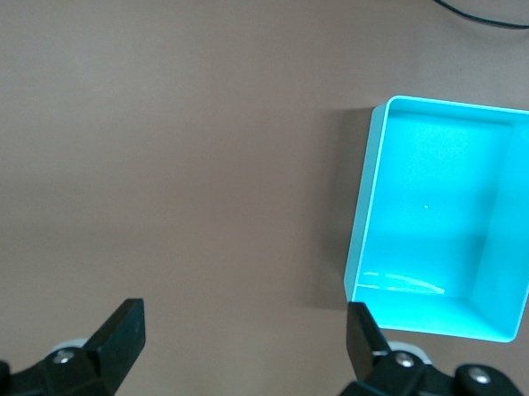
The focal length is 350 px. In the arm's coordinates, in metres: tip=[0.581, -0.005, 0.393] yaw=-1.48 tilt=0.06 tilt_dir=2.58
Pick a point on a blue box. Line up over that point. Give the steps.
Blue box: pixel (363, 235)
Going straight down, the gripper lands at: (270, 180)
Offset right in the image ≈ 0.127 m
Offset up in the image ≈ -0.061 m
Image right, in the arm's axes = (cos(yaw), sin(yaw)) = (cos(-1.48), sin(-1.48)) = (0.091, -0.996)
Image up, in the arm's axes = (-sin(yaw), cos(yaw)) = (0.996, 0.091)
Move = offset right · image right + offset up · image up = 0.127 · (0.091, -0.996) + (-0.061) · (0.996, 0.091) = (-0.049, -0.132) m
Goal = tip + move = (0.581, -0.005) + (-0.049, -0.132) = (0.532, -0.137) m
Length of the move = √((-0.049)² + (-0.132)²) = 0.141 m
Lined up already (within 0.02 m)? 0.141 ≥ 0.02, so no
